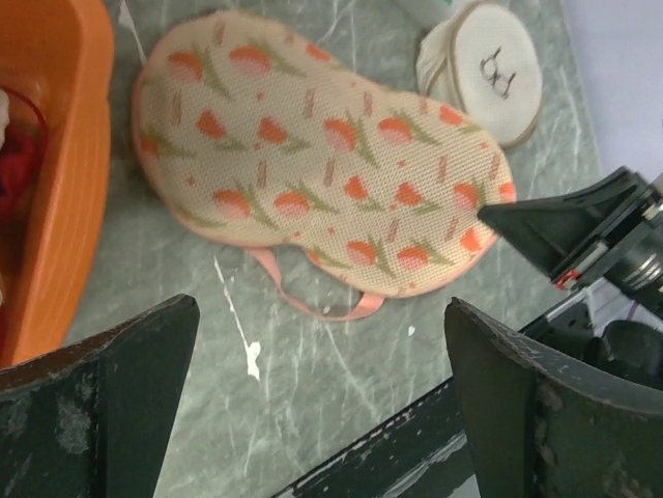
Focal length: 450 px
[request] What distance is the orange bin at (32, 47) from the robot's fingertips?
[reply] Approx. 25.7 cm.
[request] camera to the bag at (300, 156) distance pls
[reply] Approx. 36.3 cm.
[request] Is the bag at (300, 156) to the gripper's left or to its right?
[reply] Left.
